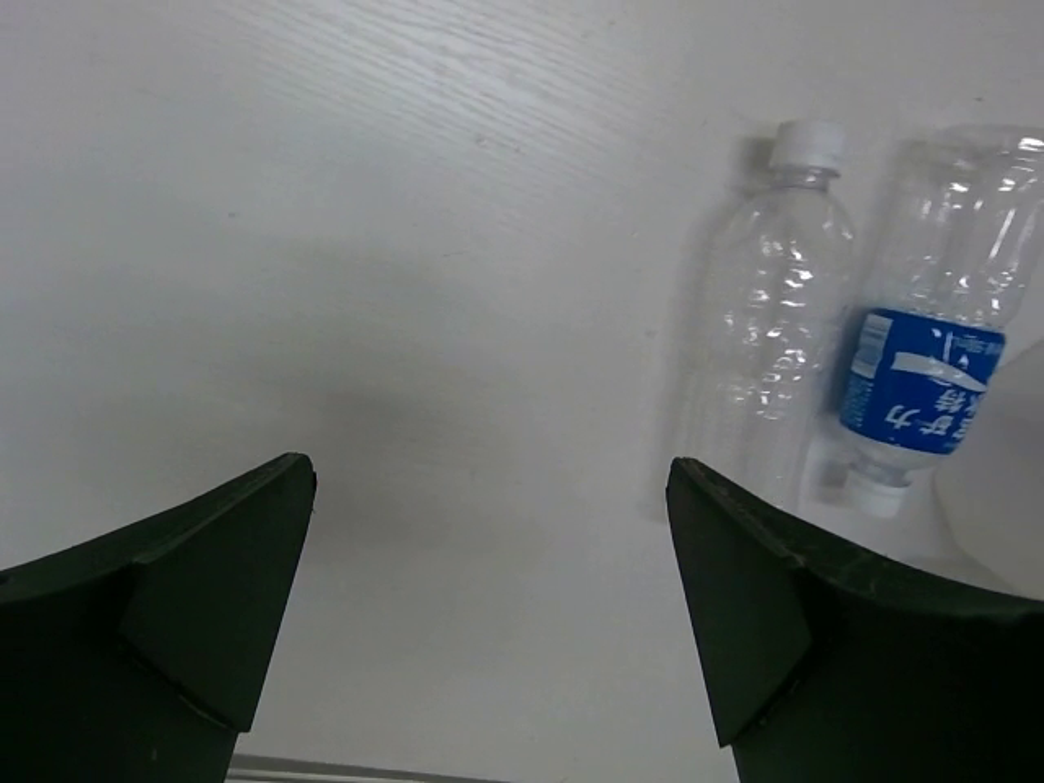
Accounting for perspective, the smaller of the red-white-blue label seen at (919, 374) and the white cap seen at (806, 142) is the white cap.
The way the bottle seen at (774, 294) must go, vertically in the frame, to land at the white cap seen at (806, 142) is up.
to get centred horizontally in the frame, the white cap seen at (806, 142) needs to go left.
